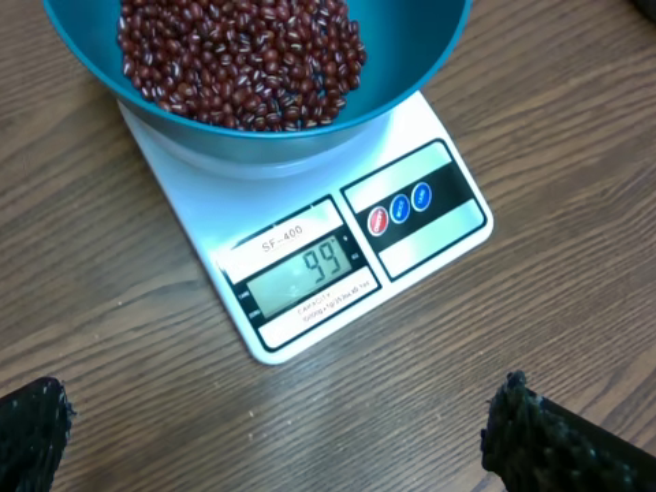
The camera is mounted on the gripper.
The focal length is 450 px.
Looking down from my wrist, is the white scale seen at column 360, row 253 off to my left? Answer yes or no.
No
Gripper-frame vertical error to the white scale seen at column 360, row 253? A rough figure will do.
You'd move 3 cm down.
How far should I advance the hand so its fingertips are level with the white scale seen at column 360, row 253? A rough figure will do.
13 cm more.
